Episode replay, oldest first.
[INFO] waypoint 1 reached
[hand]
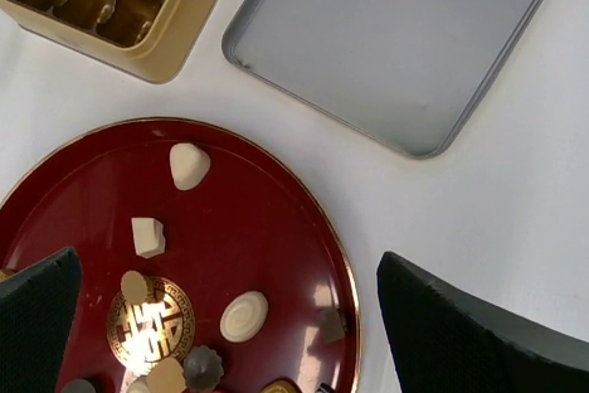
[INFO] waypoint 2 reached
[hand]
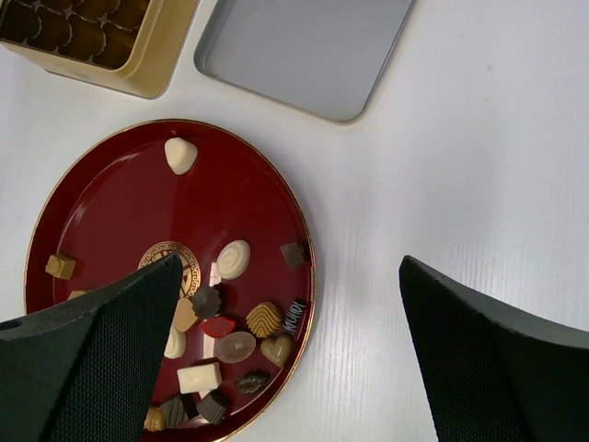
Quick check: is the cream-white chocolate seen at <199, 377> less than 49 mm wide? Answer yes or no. yes
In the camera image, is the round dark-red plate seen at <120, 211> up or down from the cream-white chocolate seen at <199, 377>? up
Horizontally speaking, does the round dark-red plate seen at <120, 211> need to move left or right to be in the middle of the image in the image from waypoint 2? right
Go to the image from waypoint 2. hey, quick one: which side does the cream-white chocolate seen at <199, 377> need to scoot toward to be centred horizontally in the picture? right
